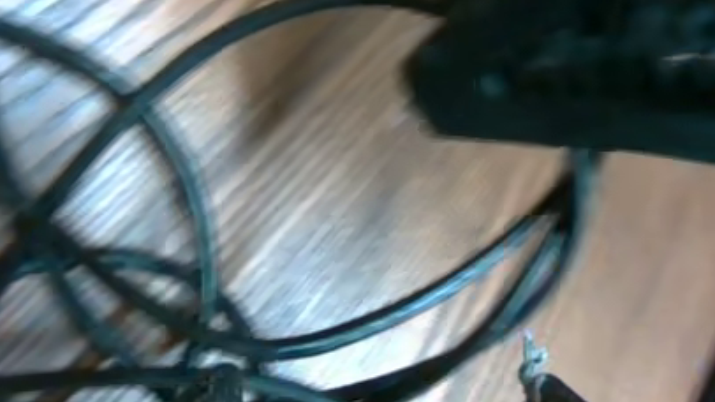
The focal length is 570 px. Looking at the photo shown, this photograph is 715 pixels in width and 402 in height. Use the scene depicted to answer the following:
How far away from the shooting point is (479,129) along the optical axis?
99mm

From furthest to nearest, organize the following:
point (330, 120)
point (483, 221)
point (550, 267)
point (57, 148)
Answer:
1. point (550, 267)
2. point (483, 221)
3. point (330, 120)
4. point (57, 148)

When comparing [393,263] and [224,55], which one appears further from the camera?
[393,263]

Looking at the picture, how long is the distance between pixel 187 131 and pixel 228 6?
3.5 centimetres

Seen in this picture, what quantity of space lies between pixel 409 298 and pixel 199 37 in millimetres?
105

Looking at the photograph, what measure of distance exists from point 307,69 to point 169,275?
69 mm

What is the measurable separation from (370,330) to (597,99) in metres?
0.120

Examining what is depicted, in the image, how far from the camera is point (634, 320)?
0.272 metres

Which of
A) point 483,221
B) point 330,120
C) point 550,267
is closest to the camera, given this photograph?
point 330,120

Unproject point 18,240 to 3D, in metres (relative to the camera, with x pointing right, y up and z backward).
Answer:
(-0.075, -0.009, -0.131)

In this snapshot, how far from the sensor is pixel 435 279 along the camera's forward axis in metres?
0.200

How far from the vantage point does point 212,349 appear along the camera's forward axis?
6.16 inches

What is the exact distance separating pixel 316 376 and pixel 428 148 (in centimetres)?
8.2

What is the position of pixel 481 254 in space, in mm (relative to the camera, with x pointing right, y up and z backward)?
(47, -20, -212)

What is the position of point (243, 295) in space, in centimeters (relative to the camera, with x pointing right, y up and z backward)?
(-3.1, -2.6, -16.2)

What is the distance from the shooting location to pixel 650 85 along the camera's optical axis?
0.087 meters

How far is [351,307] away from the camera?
0.181m

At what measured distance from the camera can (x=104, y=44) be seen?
138mm

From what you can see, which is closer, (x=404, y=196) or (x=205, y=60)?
(x=205, y=60)

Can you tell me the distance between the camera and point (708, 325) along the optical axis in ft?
1.035

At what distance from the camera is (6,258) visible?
0.130 m

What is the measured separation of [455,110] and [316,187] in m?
0.079

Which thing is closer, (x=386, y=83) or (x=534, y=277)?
(x=386, y=83)
